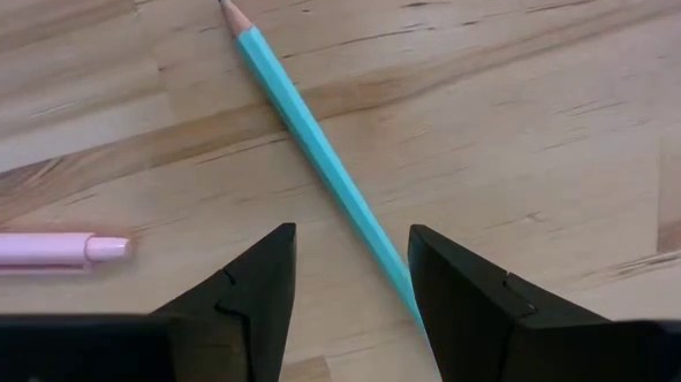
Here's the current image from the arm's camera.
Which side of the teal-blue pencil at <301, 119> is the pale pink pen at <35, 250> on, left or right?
left
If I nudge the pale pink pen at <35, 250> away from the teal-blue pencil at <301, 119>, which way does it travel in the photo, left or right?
left
